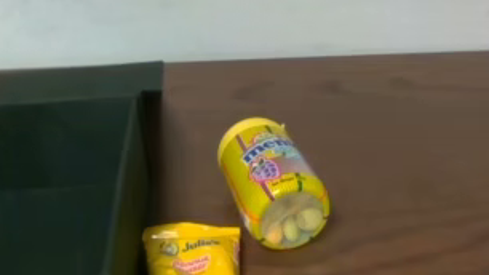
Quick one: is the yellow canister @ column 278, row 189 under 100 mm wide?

yep

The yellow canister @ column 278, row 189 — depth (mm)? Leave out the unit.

312

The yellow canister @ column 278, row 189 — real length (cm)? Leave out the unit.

9.5

